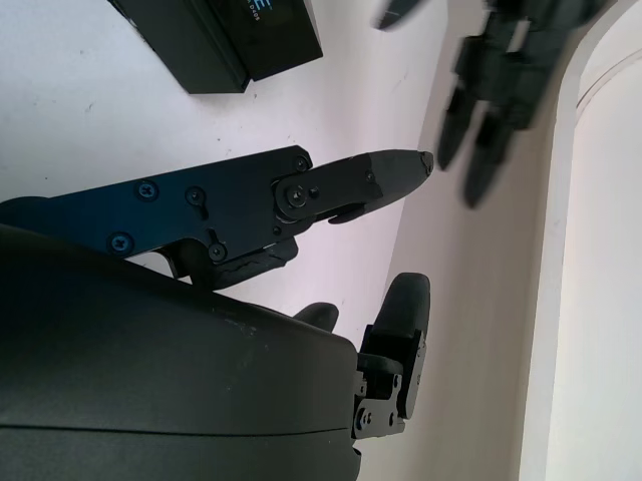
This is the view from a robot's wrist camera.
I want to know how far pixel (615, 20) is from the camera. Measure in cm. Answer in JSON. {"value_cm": 59.2}
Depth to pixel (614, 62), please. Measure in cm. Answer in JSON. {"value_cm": 66.0}
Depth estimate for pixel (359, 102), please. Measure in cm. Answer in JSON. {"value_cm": 45.4}
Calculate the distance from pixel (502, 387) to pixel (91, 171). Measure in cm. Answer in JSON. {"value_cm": 49.9}
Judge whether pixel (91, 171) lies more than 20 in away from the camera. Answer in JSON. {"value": false}
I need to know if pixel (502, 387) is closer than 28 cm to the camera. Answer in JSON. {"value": false}
